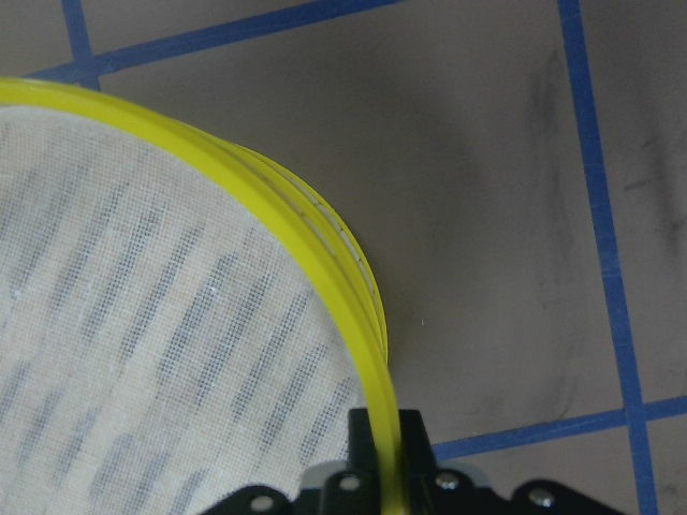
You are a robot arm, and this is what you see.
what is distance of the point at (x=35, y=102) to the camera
It's 132 millimeters away.
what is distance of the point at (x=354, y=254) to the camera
It's 244 millimeters away.
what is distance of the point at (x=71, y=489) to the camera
It's 174 millimeters away.
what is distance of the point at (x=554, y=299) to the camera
It's 257 millimeters away.
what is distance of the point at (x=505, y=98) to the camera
It's 246 millimeters away.
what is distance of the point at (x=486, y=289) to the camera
It's 257 millimeters away.
